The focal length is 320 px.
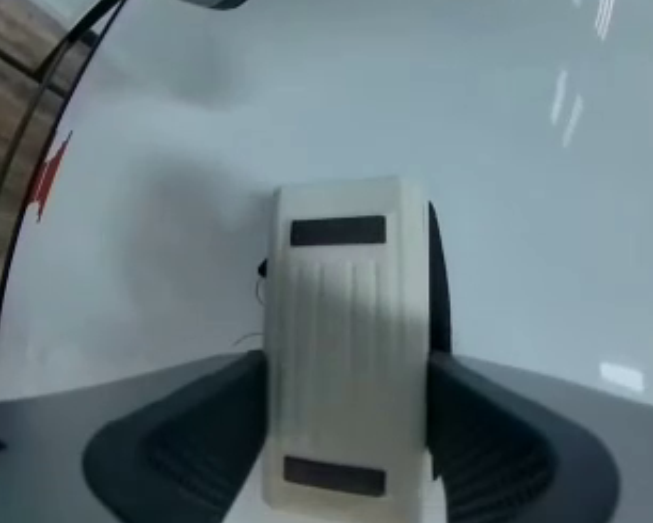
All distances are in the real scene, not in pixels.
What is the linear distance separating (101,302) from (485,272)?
259mm

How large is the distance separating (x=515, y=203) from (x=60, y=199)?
0.425m

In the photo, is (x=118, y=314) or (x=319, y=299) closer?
(x=319, y=299)

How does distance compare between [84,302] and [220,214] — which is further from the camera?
[84,302]

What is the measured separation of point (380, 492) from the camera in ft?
0.303

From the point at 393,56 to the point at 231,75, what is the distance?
0.419 ft

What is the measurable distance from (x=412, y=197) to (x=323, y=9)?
7.25 inches

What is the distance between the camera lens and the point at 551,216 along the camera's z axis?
107 millimetres

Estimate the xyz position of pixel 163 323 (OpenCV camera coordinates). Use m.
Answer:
(-0.099, 0.040, 0.189)

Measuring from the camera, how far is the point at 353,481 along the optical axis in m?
0.095

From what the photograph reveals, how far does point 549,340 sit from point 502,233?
4.3 centimetres

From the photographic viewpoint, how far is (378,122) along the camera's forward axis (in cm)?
14.8

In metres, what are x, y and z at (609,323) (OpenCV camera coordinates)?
(0.098, 0.026, 0.092)

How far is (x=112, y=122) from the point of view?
28.8 centimetres

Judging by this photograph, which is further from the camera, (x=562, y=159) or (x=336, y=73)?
(x=336, y=73)

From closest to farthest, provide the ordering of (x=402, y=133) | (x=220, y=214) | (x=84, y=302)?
(x=402, y=133) → (x=220, y=214) → (x=84, y=302)

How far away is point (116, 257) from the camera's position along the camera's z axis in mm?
227

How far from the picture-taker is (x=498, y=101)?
122mm

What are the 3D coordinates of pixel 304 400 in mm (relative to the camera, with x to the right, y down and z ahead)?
(-7, 44, 102)

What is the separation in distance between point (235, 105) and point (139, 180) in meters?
0.102

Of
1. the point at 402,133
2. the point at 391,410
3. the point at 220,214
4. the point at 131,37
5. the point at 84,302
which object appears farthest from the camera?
the point at 131,37

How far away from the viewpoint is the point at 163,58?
273mm

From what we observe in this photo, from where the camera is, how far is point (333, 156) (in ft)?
0.511
